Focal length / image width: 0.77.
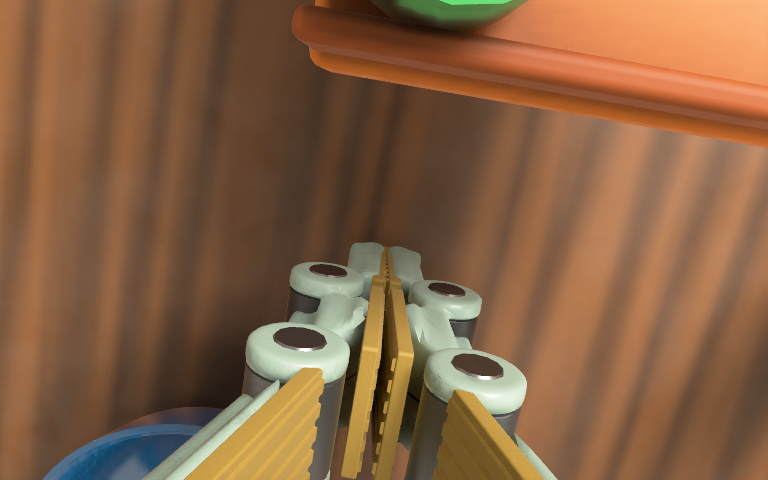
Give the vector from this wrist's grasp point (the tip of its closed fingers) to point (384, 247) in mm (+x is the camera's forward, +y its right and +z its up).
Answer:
(14, 2, 20)

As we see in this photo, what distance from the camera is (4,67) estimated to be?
0.23 metres

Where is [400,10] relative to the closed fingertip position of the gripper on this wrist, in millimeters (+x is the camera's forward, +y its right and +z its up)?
(-113, 4, 55)

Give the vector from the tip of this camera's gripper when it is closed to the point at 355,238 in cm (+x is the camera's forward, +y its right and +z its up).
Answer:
(4.9, -1.0, 2.3)

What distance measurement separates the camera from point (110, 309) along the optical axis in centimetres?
25.6

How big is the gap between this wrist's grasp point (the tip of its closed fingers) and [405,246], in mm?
55

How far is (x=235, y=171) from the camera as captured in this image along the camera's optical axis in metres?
0.24

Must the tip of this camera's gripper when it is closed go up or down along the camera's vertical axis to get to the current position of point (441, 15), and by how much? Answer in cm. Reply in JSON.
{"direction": "up", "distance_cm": 5.2}

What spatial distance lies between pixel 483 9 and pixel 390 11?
0.03 meters

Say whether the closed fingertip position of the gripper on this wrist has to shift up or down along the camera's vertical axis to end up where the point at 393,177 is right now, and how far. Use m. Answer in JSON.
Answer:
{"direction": "up", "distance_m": 0.048}

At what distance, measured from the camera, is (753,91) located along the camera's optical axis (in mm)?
84

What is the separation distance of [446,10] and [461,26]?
0.02 meters

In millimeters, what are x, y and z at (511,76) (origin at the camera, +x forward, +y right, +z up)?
(85, 18, 23)

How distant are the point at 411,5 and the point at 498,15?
0.01 metres

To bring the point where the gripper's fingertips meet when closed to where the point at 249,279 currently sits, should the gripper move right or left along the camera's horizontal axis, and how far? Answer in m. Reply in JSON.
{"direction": "left", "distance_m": 0.055}

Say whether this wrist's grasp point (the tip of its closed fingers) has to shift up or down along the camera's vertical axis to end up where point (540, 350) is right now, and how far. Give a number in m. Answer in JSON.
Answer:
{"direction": "down", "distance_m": 0.026}

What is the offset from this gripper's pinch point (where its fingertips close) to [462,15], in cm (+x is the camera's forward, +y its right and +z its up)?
(-12.1, 1.2, 5.1)

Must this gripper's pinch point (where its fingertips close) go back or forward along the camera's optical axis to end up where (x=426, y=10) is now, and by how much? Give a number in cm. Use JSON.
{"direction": "back", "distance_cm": 12.1}

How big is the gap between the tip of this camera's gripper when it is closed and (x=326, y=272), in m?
0.04

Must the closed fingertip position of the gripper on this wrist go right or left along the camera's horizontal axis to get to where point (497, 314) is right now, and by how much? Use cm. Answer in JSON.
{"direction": "right", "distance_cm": 5.0}
